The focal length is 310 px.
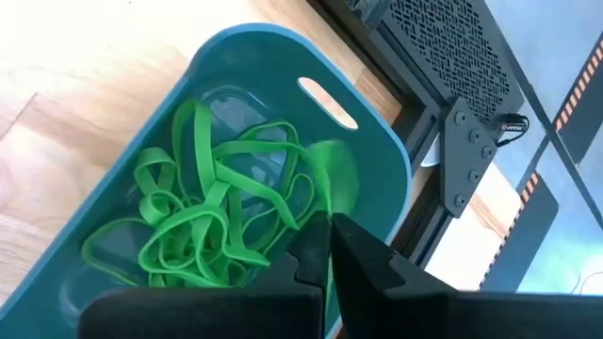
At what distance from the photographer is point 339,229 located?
0.090 metres

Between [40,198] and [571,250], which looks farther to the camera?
[571,250]

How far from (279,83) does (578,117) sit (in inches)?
103.35

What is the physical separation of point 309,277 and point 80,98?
0.399 feet

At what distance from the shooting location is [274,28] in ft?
0.309

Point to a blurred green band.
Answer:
[332,179]

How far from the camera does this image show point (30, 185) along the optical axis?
4.76 inches

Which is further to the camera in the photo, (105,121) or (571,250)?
(571,250)

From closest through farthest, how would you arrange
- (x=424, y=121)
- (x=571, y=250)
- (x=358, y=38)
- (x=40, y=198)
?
1. (x=40, y=198)
2. (x=358, y=38)
3. (x=424, y=121)
4. (x=571, y=250)

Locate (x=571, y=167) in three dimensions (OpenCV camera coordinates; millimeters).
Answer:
(1819, -29, 2067)

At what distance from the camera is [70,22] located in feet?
0.386

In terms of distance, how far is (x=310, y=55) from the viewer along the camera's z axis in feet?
0.338

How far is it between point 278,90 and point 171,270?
0.090m

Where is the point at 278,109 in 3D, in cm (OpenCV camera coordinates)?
(-1.3, -3.1, 15.4)

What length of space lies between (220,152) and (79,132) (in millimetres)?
57

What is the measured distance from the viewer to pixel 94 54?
0.123 meters

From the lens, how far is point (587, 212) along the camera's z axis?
2.283 m

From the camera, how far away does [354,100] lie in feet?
0.377
